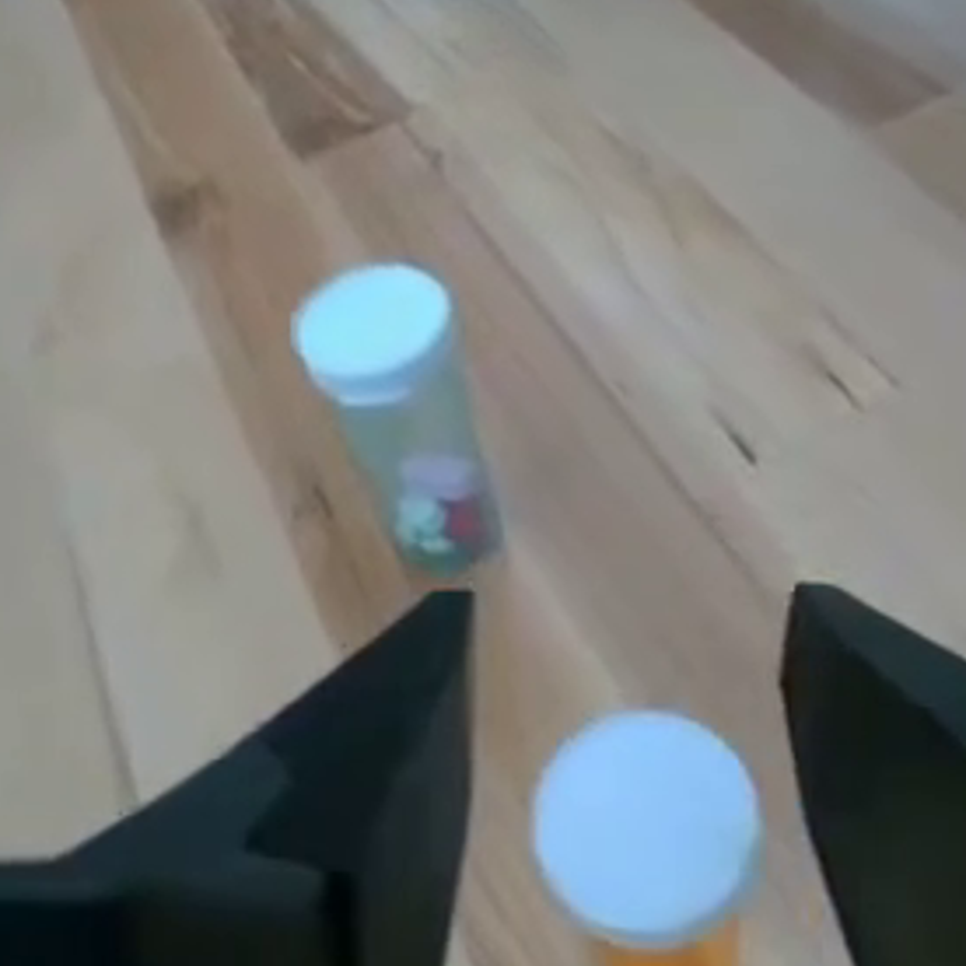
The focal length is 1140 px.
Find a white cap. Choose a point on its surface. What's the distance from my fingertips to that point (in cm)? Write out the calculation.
Where the fingertips would meet: pixel (640, 636), depth ≈ 10.9 cm
White cap: pixel (642, 810), depth ≈ 13.2 cm
Forward = object depth - fingertip depth = 13.2 - 10.9 = 2.3 cm
Right of the fingertips ≈ 0.2 cm
Down from the fingertips ≈ 2.4 cm
Straight-line distance = sqrt(forward^2 + right^2 + down^2) = sqrt(2.3^2 + 0.2^2 + 2.4^2) = 3.3 cm
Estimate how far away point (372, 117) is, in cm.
33.9
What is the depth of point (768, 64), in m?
0.326
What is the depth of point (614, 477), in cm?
24.1
